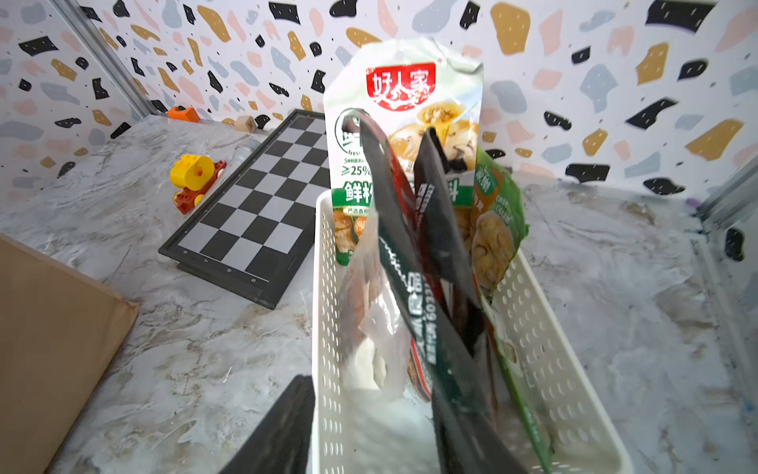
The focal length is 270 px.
Q1. From fingertips to the white basket at (326, 286), what's the distance? No need to be exact.
A1. The white basket at (326, 286) sits 21 centimeters from the gripper's fingertips.

